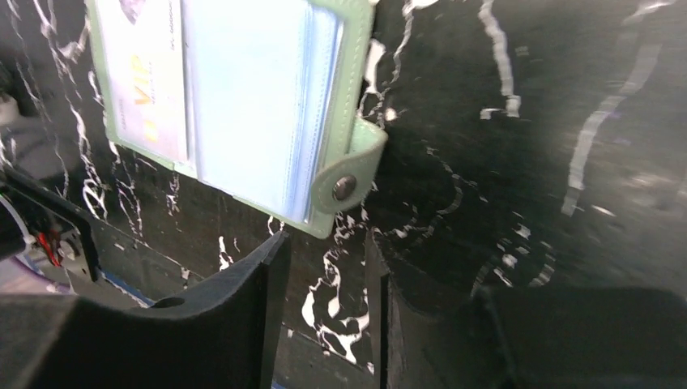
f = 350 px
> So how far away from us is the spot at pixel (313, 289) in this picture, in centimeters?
19.4
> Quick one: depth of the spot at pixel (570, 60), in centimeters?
10.3
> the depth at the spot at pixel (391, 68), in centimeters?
12.8
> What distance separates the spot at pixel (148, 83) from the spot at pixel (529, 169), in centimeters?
18.2
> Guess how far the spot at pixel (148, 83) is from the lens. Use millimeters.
180
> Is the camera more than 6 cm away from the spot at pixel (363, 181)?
Yes.
